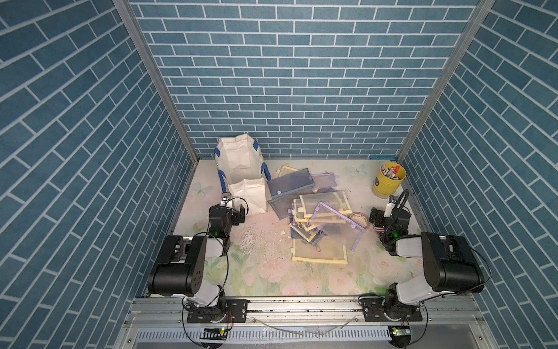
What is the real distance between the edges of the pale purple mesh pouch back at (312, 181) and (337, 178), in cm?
13.2
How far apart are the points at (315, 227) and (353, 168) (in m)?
0.46
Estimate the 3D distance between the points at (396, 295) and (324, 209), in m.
0.41
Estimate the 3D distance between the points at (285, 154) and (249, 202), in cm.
41.7
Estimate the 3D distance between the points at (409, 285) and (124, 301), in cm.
92.3
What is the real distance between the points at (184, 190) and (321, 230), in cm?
76.4
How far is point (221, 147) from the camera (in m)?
0.99
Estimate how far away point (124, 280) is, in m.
0.73
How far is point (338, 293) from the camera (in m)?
0.79
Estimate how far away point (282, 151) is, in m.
1.24
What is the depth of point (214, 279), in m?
0.83
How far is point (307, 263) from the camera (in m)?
0.86
